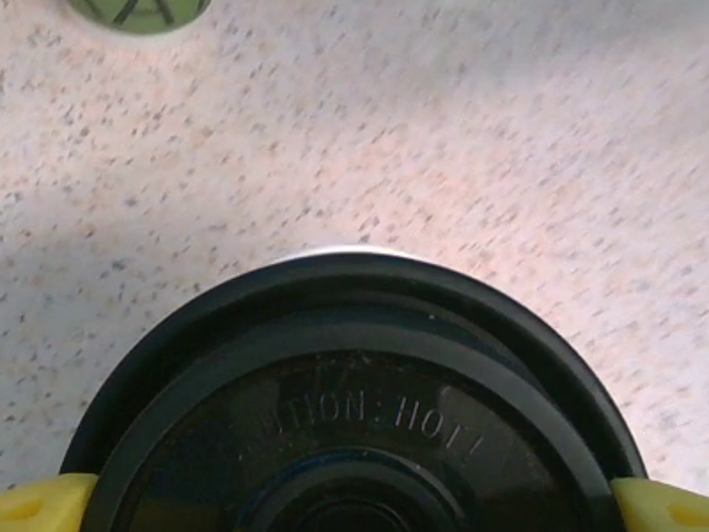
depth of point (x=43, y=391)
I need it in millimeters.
The camera is 228 mm from point (x=43, y=391).
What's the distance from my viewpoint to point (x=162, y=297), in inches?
Depth: 9.9 in.
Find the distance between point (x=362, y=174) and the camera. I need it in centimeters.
Around 29.7 cm.
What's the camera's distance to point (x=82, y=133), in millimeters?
Maybe 267 mm.
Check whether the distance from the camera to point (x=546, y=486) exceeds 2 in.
yes
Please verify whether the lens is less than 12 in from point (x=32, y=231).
yes
